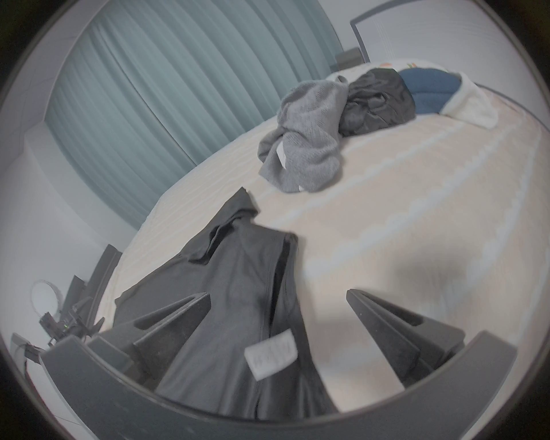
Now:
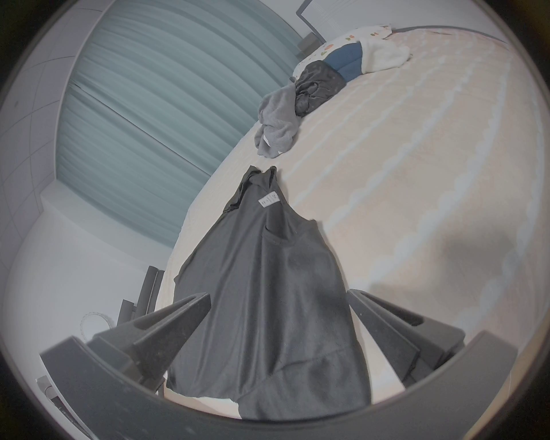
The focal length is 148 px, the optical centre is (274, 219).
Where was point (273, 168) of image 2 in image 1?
[290, 236]
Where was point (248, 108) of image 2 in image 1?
[260, 103]
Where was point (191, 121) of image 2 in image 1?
[192, 98]
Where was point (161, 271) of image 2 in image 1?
[119, 254]
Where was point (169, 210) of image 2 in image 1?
[142, 189]
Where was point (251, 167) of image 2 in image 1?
[242, 192]
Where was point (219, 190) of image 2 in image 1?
[193, 196]
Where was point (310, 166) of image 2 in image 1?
[382, 277]
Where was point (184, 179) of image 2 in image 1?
[166, 161]
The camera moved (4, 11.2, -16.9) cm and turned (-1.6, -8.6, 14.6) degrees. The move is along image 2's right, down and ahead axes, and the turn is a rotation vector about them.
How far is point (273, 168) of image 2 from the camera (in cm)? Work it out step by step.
In image 1: (290, 236)
Lens distortion: small
Corrected for the turn = (290, 236) rotated by (1.6, 8.6, -14.6) degrees = (316, 225)
Disparity in y = 225 - 168 = 57 px
Pixels from centre = 225 - 219 = 6 px
Depth = (focal length × move down - pixels from centre × move ahead) / disparity = (148 × 11.2 - 6 × (-16.9)) / 57 = (1657.6 - (-101.4)) / 57 = 1759 / 57 = 30.9 cm
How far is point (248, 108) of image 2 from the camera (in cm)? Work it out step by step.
In image 1: (260, 103)
Lens distortion: too large to triangulate
Depth ≈ 121.8 cm
